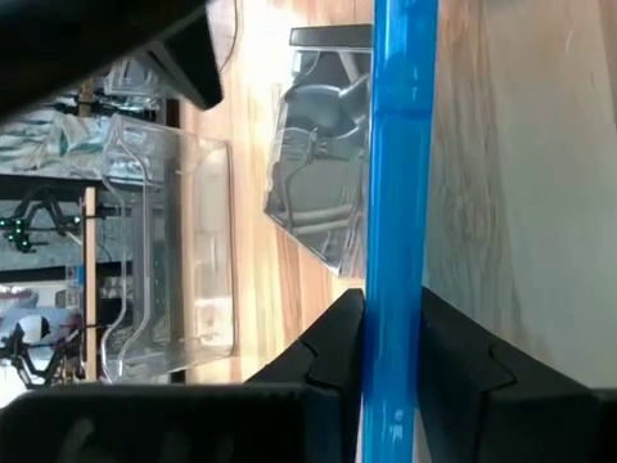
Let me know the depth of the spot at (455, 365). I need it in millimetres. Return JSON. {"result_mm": 66}
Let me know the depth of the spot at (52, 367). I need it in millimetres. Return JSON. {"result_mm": 3207}
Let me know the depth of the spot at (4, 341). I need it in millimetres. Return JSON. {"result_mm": 3279}
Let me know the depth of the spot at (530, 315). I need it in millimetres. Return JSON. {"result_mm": 165}
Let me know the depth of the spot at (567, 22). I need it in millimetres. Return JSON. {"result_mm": 153}
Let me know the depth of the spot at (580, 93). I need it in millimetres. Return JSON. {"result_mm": 148}
